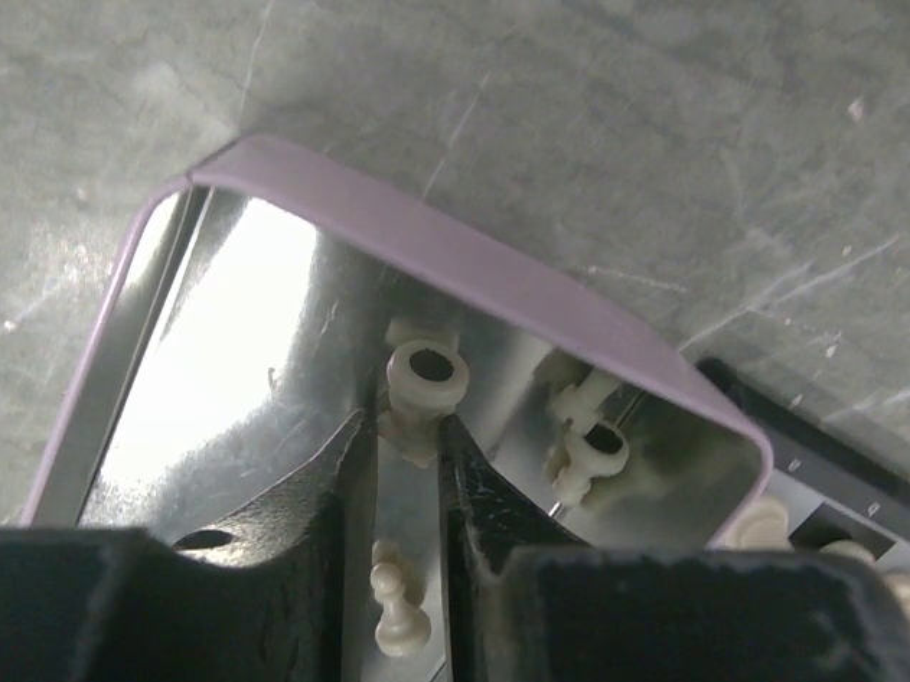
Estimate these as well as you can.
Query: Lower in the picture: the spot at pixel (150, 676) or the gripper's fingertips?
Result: the spot at pixel (150, 676)
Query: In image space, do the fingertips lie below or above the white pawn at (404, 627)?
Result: above
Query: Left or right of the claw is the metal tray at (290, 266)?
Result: left
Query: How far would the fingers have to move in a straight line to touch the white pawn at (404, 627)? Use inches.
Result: 2.5 inches
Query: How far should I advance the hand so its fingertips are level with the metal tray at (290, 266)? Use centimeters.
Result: 1.9 centimeters
